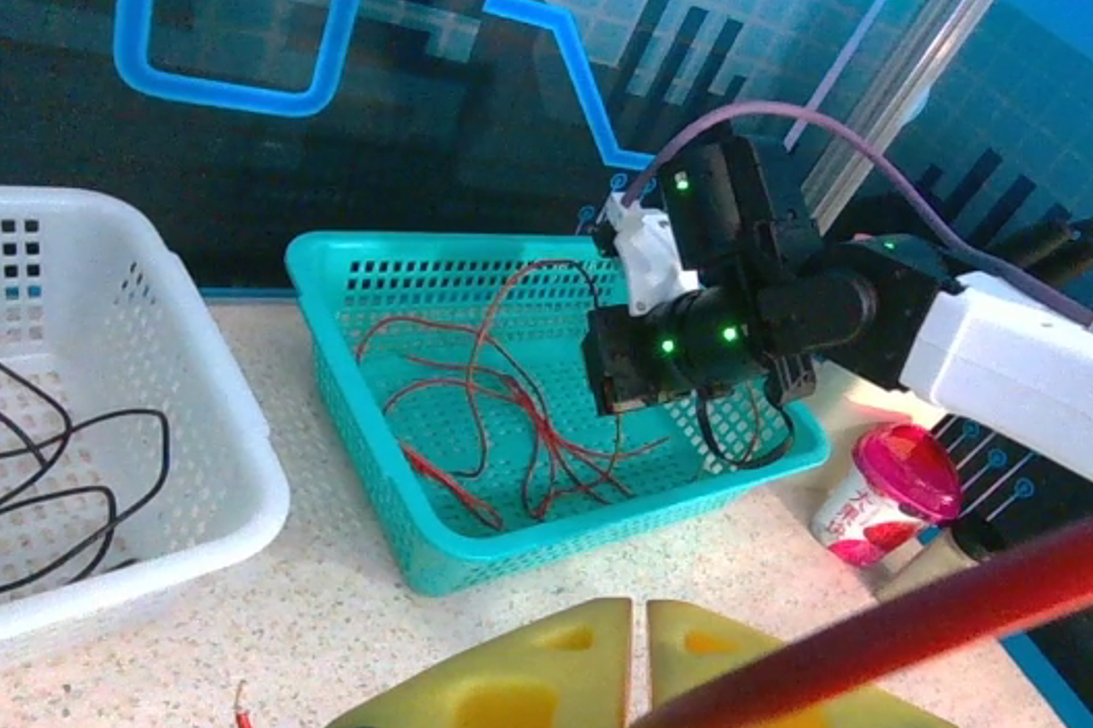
Based on the photo, the length of the pink-lidded cup is estimated at 13.0 centimeters.
